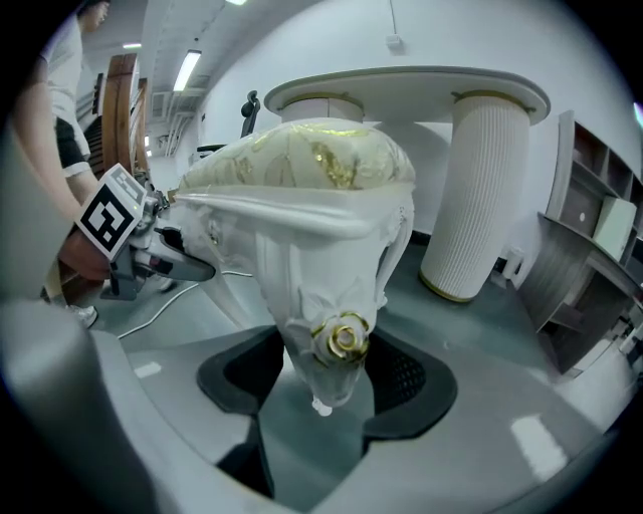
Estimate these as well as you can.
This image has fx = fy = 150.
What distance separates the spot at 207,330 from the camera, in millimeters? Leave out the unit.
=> 364
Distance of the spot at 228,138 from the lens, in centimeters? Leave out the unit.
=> 169.1
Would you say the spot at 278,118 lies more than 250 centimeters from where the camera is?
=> no
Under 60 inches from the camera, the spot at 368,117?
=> yes
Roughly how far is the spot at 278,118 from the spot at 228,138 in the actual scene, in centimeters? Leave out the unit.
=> 123.3
